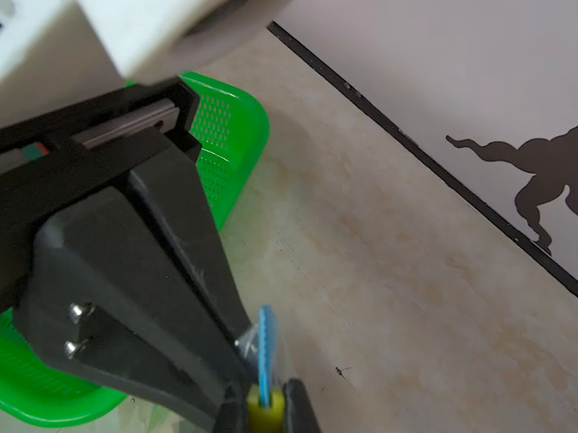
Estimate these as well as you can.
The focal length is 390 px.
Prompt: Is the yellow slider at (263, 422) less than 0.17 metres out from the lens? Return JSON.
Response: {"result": true}

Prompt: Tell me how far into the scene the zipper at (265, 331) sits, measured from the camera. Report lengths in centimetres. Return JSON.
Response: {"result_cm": 9.7}

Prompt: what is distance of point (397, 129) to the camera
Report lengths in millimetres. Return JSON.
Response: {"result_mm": 641}

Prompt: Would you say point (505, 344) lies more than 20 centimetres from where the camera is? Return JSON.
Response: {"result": true}

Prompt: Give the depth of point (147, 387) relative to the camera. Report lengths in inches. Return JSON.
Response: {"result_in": 4.5}

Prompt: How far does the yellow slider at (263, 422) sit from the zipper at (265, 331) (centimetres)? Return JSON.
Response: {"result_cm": 1.8}

